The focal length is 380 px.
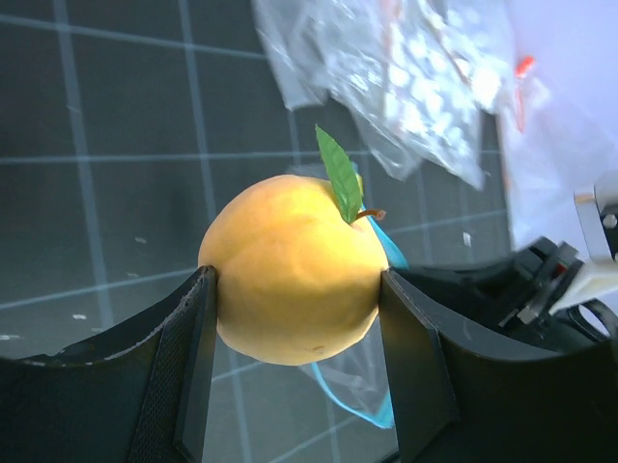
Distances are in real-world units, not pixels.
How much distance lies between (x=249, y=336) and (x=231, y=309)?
0.012m

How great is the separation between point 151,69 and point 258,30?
131 mm

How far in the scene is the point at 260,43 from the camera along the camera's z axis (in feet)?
1.346

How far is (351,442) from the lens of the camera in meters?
0.458

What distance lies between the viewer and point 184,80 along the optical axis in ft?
1.186

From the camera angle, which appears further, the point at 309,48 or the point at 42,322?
the point at 309,48

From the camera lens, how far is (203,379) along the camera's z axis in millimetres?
116

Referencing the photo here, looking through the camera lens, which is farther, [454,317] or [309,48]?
[309,48]

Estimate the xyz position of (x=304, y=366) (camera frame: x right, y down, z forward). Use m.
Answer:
(-0.006, 0.149, 0.425)

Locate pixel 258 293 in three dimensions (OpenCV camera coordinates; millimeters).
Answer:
(-17, 20, 128)

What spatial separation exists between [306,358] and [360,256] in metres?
0.043

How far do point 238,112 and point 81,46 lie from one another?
0.144m

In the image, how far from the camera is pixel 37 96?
29.4 cm

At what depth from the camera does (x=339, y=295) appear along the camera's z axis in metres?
0.130

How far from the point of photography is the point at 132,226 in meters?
0.329

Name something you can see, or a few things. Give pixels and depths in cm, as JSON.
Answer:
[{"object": "orange fruit", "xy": [291, 251], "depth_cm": 12.8}]

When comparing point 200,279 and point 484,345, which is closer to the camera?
point 484,345

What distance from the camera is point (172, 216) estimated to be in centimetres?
34.9
